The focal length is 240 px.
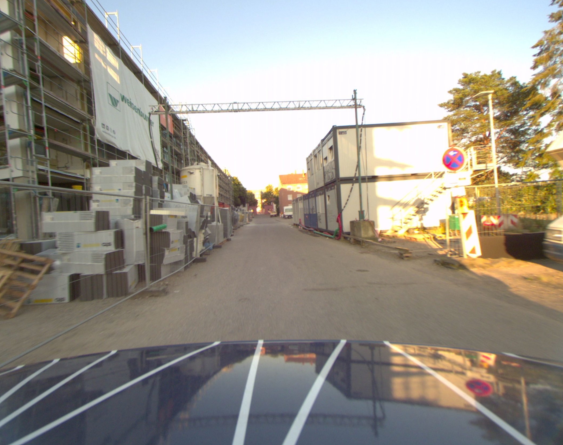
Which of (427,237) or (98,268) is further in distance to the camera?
(427,237)

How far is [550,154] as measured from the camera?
203 inches

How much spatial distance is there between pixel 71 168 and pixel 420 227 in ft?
62.3

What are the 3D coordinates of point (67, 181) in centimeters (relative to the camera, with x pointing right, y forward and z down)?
(-947, 997, -178)

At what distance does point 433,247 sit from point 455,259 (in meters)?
2.29

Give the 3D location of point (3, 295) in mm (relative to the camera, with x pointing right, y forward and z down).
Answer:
(-4900, 3928, 1278)

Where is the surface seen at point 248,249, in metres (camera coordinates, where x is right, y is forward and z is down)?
(-1.64, 11.75, 1.30)

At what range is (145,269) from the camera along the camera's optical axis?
18.4ft

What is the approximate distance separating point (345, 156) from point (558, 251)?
9056mm

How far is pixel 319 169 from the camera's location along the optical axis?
1615 centimetres

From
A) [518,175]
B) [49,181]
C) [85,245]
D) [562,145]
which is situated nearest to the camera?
[85,245]

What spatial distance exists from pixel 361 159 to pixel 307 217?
8.97 metres

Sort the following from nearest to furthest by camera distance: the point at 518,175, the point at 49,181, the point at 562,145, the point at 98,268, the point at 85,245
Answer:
the point at 98,268, the point at 85,245, the point at 562,145, the point at 49,181, the point at 518,175

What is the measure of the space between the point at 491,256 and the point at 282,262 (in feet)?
18.0

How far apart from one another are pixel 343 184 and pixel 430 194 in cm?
451

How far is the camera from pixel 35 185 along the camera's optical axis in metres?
8.35

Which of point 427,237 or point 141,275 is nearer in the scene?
point 141,275

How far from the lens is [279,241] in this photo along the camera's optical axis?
14.8 meters

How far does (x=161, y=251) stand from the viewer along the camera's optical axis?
18.4 feet

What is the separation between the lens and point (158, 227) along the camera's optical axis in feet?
17.8

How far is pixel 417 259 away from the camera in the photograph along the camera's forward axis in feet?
26.3

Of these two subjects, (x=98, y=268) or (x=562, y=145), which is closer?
(x=98, y=268)

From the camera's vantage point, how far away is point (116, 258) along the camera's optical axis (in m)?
4.60
